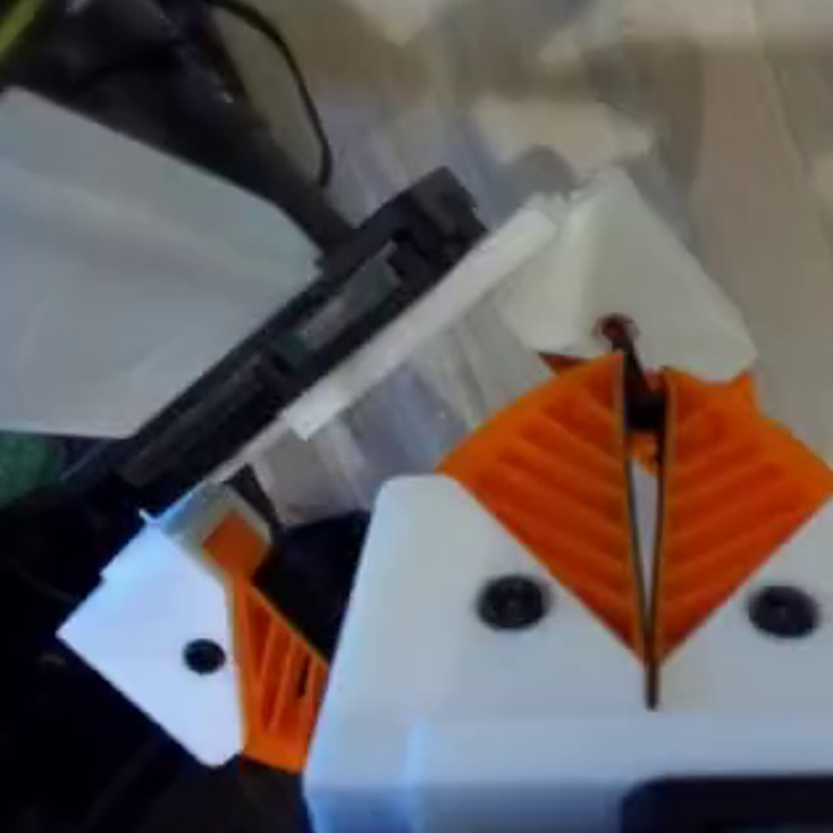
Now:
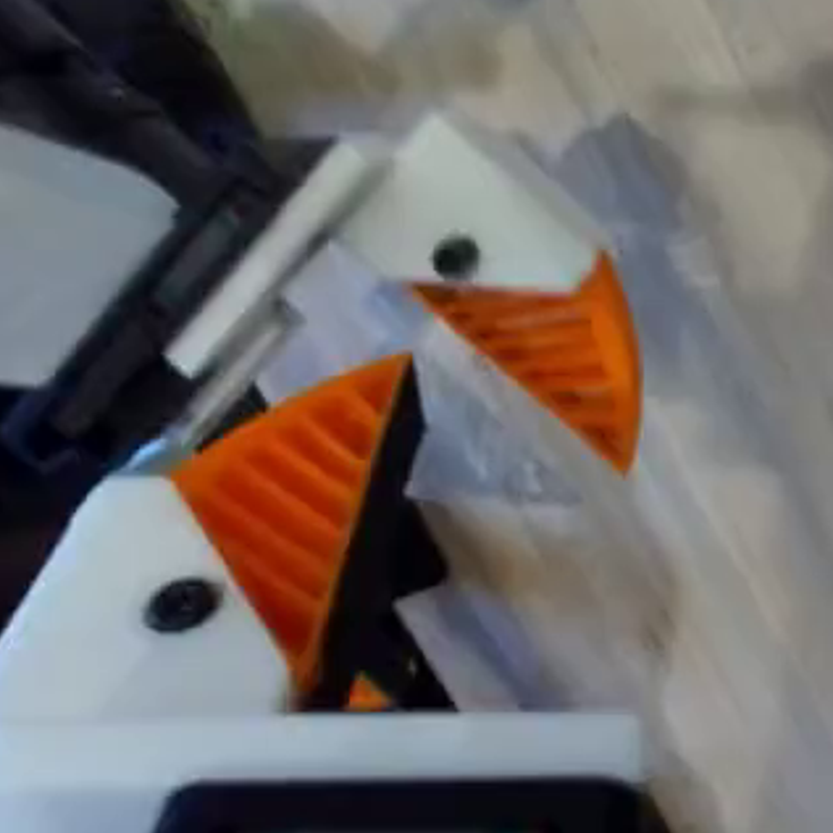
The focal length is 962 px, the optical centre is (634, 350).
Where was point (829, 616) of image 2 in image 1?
hidden
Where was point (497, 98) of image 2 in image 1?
[531, 111]
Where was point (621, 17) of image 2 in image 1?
[675, 47]
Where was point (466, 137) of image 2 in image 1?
[647, 206]
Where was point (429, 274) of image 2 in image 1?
[579, 343]
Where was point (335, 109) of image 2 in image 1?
[346, 96]
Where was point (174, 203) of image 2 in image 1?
[316, 250]
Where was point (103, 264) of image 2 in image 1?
[243, 303]
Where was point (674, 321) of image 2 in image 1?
hidden
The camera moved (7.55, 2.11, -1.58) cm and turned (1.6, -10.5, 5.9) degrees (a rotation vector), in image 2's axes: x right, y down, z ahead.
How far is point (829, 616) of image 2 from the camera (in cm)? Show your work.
Match in image 1: hidden, so can't triangulate
Depth ~ 42.9 cm
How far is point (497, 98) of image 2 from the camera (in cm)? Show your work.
Match in image 1: (531, 111)
Lens distortion: small
Without the rotation = (531, 111) rotated by (-1.6, 10.5, -5.9) degrees = (685, 143)
Parallax in x = 685 - 497 = 188 px
Pixels from centre = 685 - 634 = 51 px
Depth = (focal length * move right - pixels from centre * move ahead) / parallax = (962 * 7.55 - 51 * (-1.58)) / 188 = (7263.1 - (-80.58)) / 188 = 7343.68 / 188 = 39.1 cm
